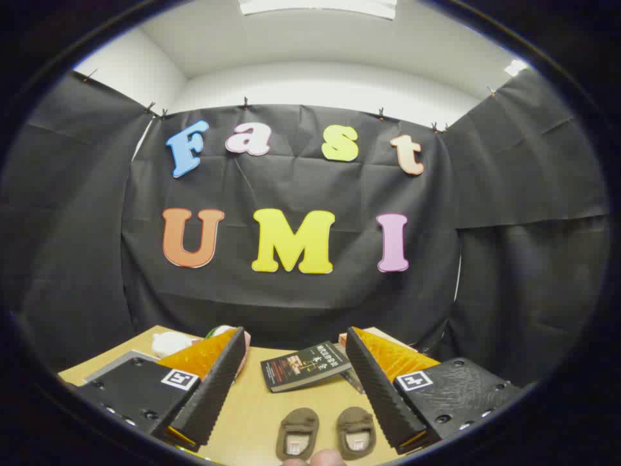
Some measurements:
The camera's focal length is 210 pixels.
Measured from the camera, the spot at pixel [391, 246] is 90.7cm away.
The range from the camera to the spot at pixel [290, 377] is 46.7cm.
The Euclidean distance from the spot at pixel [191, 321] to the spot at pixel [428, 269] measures 119.2cm.
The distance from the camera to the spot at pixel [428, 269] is 90.9cm.
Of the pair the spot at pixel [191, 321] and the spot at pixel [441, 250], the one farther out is the spot at pixel [441, 250].
